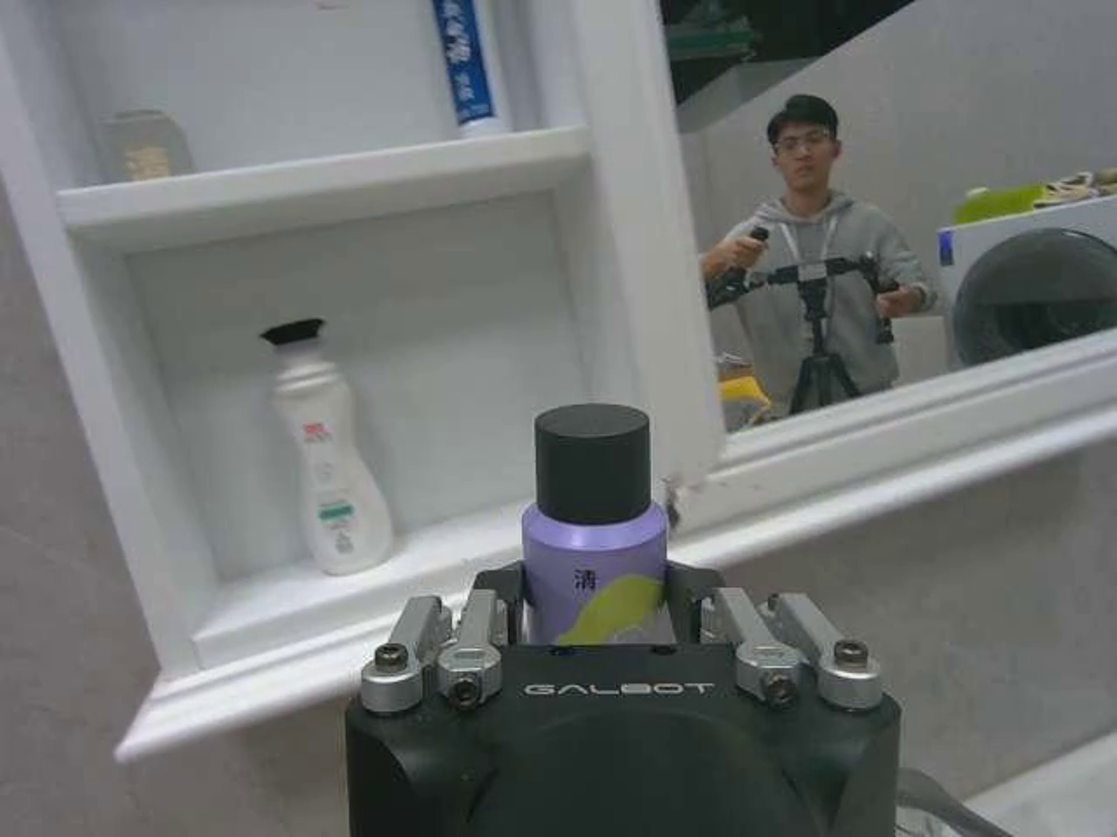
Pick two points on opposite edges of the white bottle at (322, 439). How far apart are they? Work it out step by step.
True size ~ 14.4 cm
Endpoints: (289, 323), (360, 569)
Size in the image = sqrt((360 - 289)**2 + (569 - 323)**2) = 256 px
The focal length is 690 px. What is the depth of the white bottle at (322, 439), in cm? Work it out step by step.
Distance = focal length * true size / size in the image = 690 * 14.4 / 256 = 38.8 cm
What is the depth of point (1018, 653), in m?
0.642
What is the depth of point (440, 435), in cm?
46.0
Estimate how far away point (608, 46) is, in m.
0.357
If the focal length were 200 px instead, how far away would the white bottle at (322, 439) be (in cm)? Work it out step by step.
Distance = focal length * true size / size in the image = 200 * 14.4 / 256 = 11.2 cm
